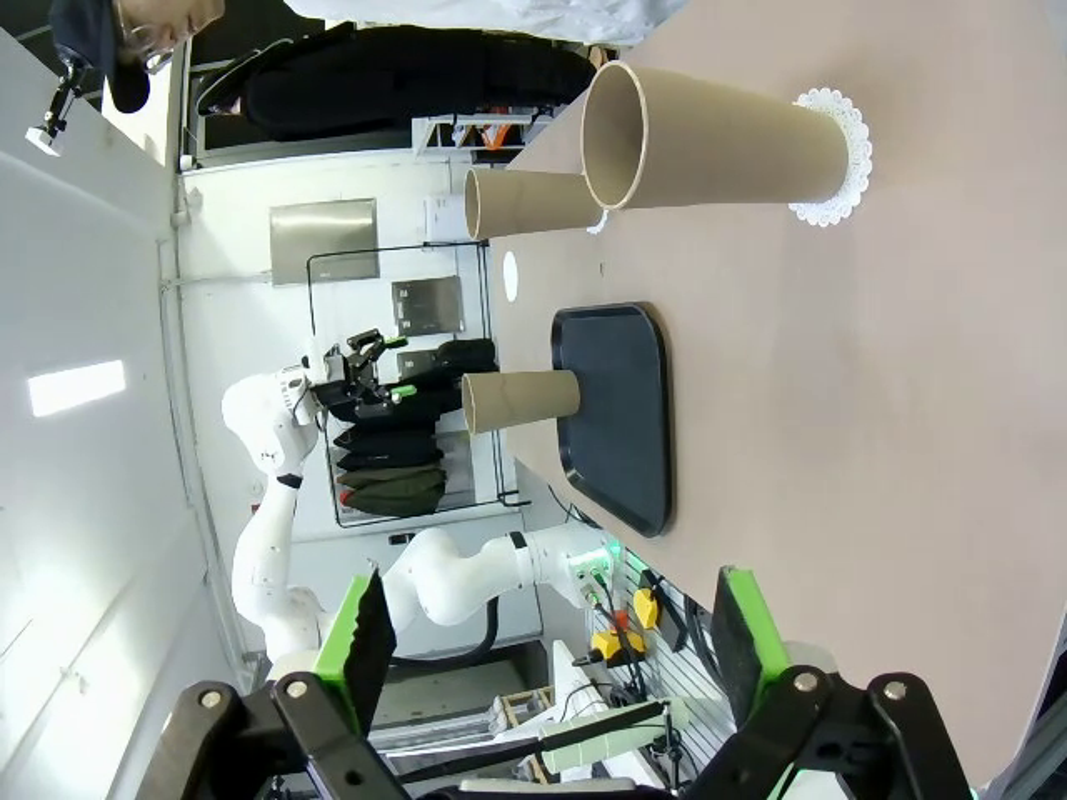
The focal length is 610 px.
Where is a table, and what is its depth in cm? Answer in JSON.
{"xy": [901, 415], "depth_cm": 32.7}
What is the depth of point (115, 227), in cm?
280.2
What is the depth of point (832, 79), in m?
0.323
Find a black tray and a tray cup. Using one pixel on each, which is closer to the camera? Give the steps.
Black tray: at (616, 415), depth ~ 74.4 cm
Tray cup: at (520, 402), depth ~ 82.2 cm
Compare the depths: 74.4 < 82.2
Answer: black tray
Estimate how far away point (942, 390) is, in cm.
29.4
